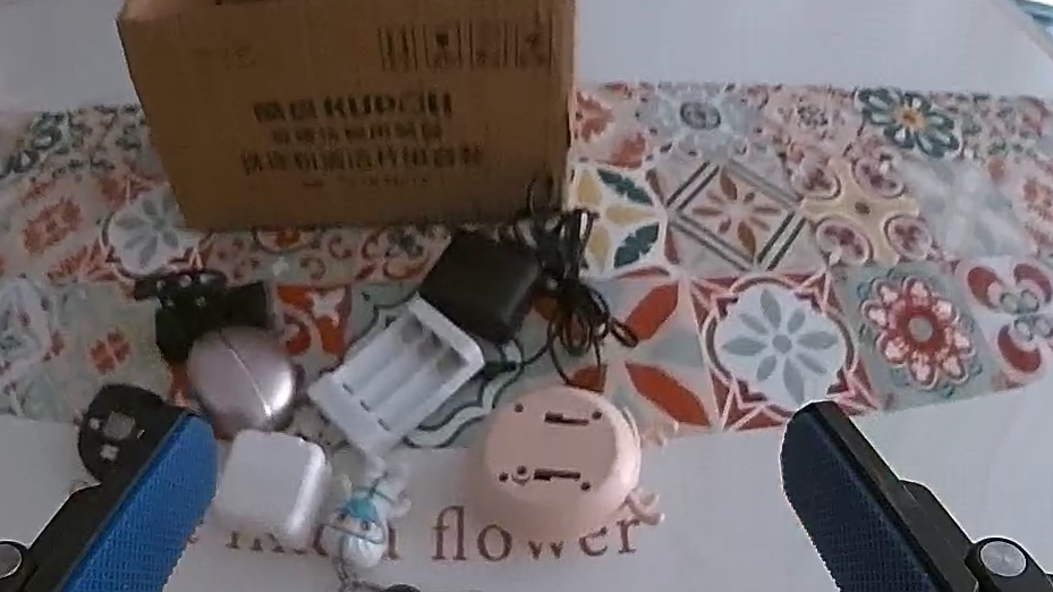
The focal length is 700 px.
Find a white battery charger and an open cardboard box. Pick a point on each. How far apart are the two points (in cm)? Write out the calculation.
White battery charger: at (395, 377), depth ~ 32.4 cm
Open cardboard box: at (362, 101), depth ~ 33.7 cm
Gap across the image ~ 13.4 cm
Depth gap = 33.7 - 32.4 = 1.3 cm
Distance = sqrt(gap across the image**2 + depth gap**2) = sqrt(13.4**2 + 1.3**2) = 13.5 cm
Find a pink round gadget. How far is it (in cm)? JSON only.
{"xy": [560, 451], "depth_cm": 26.8}
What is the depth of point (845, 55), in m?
0.549
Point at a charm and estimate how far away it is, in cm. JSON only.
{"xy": [364, 533], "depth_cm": 25.4}
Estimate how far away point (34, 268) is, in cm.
38.5
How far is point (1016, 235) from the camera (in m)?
0.391
